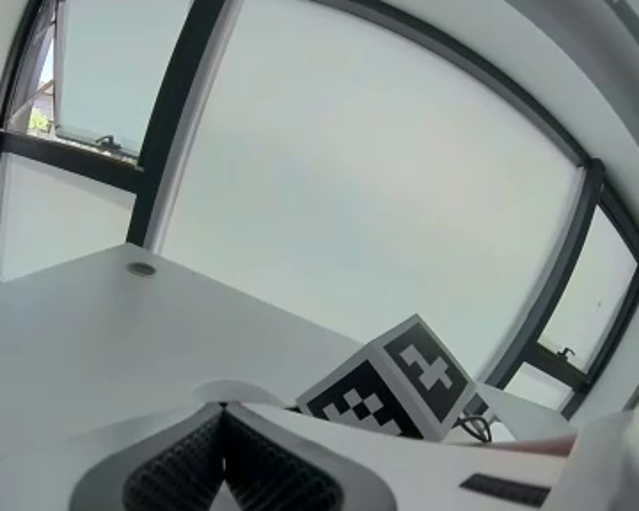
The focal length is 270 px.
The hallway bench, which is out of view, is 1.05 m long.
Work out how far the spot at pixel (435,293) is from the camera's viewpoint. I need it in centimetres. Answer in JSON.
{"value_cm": 104.9}
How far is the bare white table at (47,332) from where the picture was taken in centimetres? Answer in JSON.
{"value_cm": 19.2}
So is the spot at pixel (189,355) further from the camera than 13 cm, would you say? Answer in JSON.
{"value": true}
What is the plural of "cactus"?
Cacti or cactuses.
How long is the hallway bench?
1.05 m.
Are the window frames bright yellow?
No, they're dark grey.
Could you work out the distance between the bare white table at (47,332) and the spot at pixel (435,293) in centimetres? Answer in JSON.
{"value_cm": 113.6}
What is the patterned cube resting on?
The white table.
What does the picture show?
A tilted wrist-camera view of a white table with a black-and-white patterned cube on it, gripper fingers at the bottom edge, and dark-framed windows behind.
